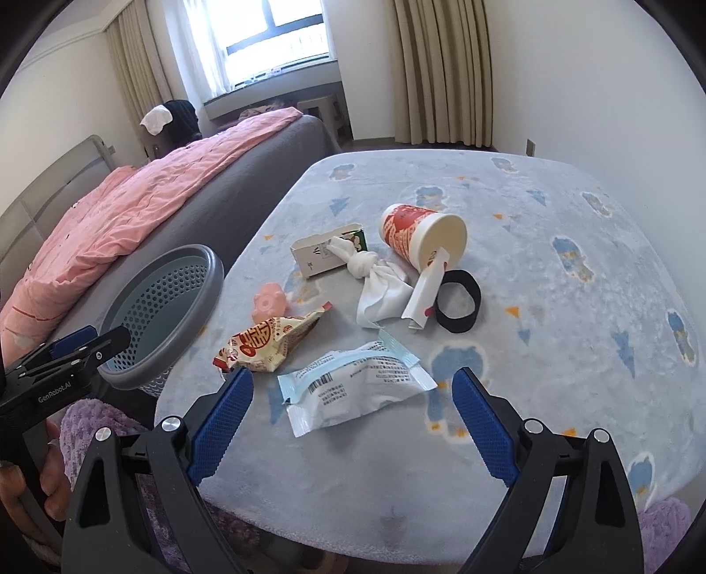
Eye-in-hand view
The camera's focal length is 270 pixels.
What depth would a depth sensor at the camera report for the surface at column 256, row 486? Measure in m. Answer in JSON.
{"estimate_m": 0.163}
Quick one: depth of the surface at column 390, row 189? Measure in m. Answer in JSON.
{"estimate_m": 0.427}
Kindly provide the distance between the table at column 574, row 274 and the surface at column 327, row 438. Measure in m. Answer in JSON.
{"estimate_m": 0.320}
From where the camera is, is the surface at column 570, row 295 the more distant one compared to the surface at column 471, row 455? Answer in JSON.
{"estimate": true}
